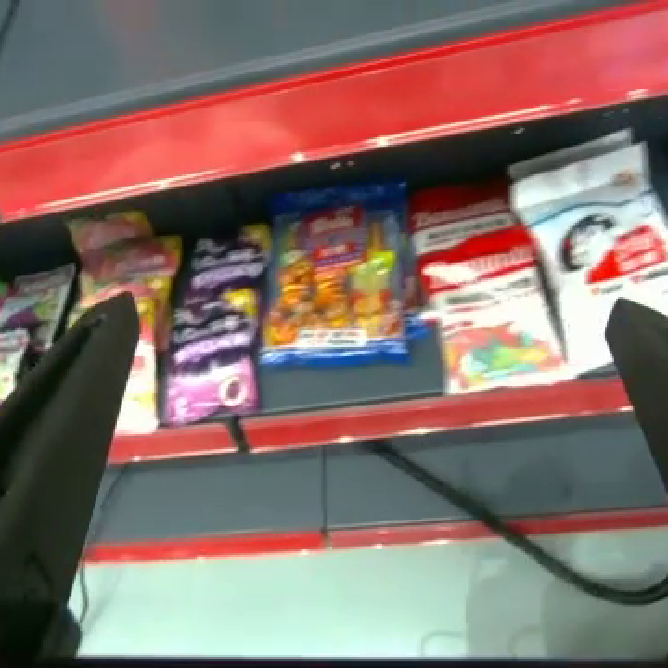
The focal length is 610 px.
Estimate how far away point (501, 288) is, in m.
0.63
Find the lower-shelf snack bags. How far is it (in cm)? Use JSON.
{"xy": [333, 269], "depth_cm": 69.8}
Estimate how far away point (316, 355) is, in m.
0.66
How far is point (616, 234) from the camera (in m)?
0.62
